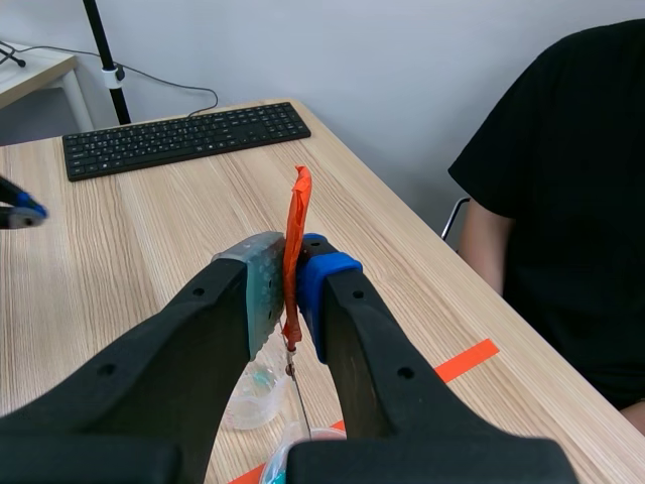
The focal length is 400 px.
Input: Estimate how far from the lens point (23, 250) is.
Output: 51.0 cm
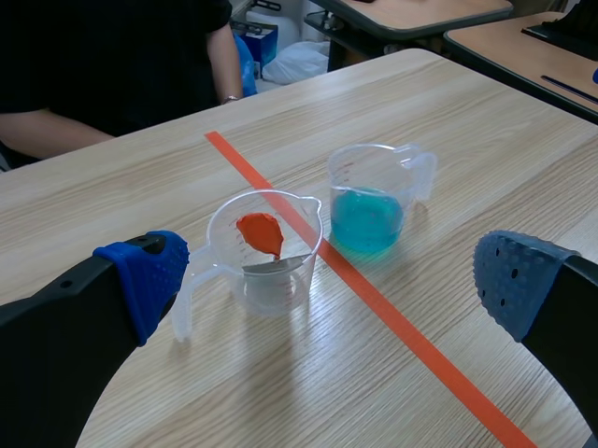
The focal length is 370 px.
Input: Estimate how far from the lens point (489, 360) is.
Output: 31.9 cm
